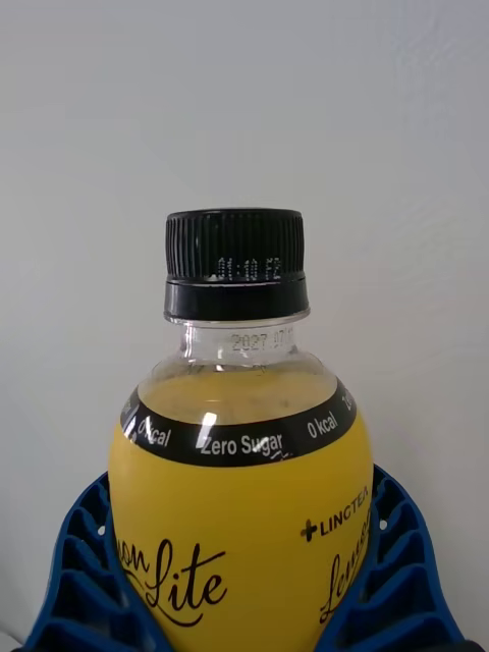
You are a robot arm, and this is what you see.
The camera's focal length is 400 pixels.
the surface at (62, 178) depth (centimetres) = 31
the surface at (39, 324) depth estimate (centimetres) = 36
the surface at (38, 16) depth (from camera) (centimetres) = 29
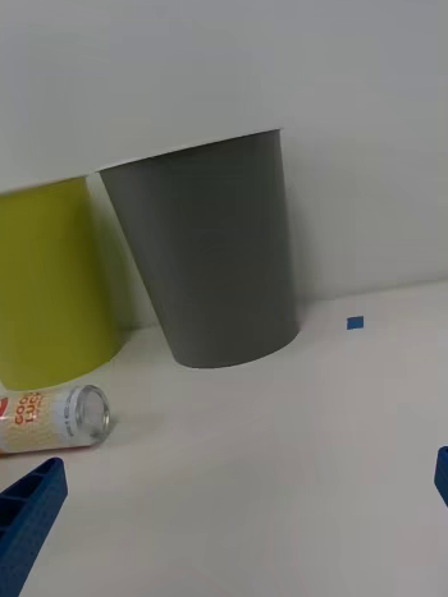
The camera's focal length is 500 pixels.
the light green bin near (30, 284) depth (centimetres) = 57
the surface at (438, 221) depth estimate (centimetres) = 63
the can near (40, 418) depth (from camera) (centimetres) = 43
